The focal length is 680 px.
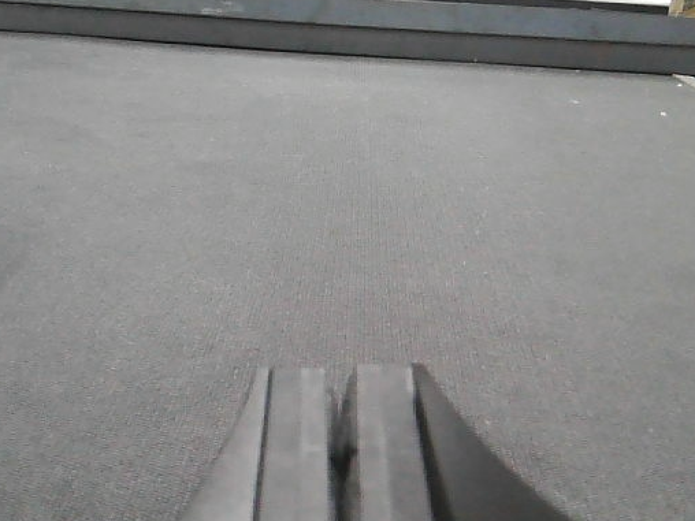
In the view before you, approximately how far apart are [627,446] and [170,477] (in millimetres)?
194

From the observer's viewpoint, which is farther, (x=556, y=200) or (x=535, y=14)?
(x=535, y=14)

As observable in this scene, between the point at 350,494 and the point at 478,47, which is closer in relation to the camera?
the point at 350,494

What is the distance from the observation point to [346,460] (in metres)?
0.10

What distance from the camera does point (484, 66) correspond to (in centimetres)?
98.7

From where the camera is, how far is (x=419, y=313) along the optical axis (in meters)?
0.39

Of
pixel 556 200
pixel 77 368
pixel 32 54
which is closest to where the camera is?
pixel 77 368

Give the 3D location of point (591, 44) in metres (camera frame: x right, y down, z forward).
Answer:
(0.363, -0.323, 1.007)

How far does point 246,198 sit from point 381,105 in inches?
11.70

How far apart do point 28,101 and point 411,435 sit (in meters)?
0.69

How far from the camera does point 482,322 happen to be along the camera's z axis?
1.258 ft

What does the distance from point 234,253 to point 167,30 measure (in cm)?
59.5

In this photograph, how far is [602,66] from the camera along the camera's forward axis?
3.308 feet

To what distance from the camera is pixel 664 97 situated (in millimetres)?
888

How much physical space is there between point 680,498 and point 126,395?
237mm

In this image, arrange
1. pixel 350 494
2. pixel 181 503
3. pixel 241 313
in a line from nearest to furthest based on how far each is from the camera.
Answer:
pixel 350 494
pixel 181 503
pixel 241 313

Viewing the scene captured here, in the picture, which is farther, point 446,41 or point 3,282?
point 446,41

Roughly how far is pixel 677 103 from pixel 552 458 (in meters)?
0.71

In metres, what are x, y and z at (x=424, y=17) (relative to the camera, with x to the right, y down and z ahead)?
(0.111, -0.352, 0.965)

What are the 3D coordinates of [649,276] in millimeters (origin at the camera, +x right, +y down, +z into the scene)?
(193, 10, 442)

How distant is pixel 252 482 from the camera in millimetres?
87

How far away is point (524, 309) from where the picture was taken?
0.40 metres

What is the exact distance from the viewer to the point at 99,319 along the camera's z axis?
36.2cm
